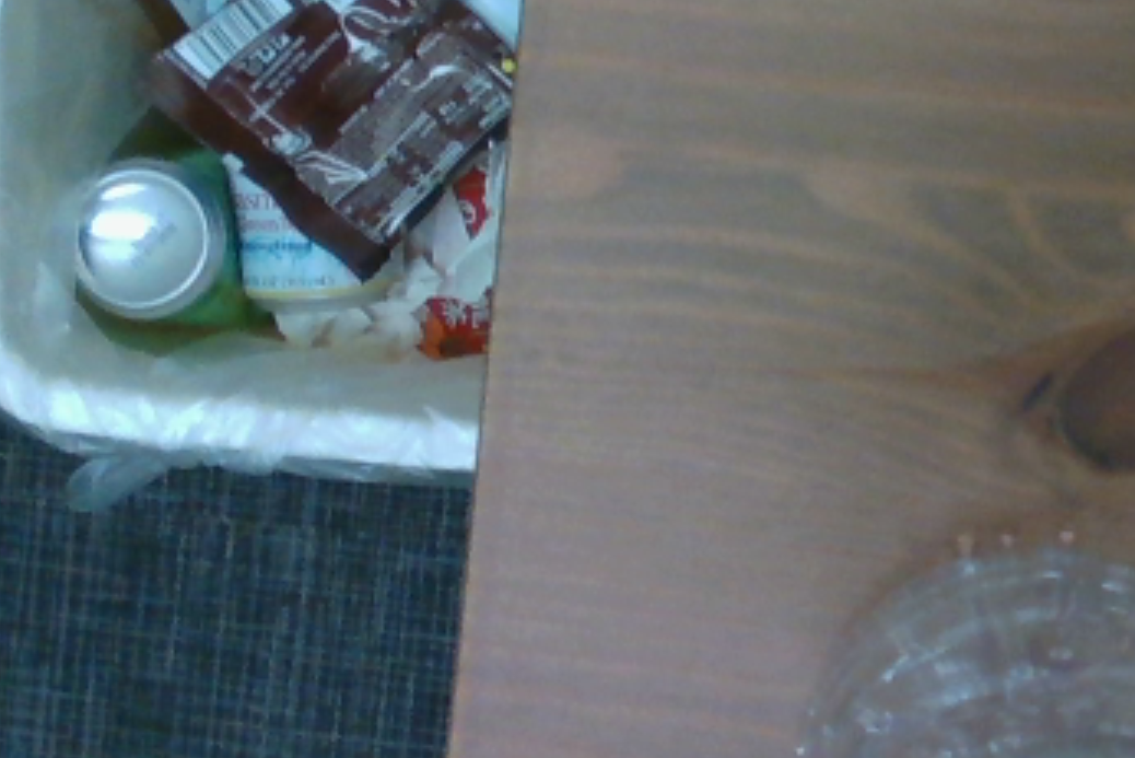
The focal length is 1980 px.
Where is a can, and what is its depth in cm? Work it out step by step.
Location: (155, 257)
Endpoints: (160, 159), (160, 319)
Size in pixels = 319 - 159 = 160 px
True size ~ 5.5 cm
Depth = focal length * true size / size in pixels = 1980 * 5.5 / 160 = 68.1 cm
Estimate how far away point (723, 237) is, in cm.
28.2
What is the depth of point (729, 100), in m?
0.281
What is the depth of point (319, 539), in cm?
101.6
